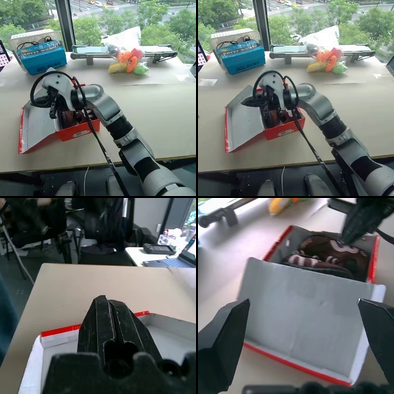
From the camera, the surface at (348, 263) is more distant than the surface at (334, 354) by 0.081 m.
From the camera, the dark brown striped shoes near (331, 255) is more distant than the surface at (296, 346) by 0.077 m.
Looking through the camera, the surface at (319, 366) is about 0.221 m away.
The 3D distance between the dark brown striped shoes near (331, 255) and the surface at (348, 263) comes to 0.033 m.
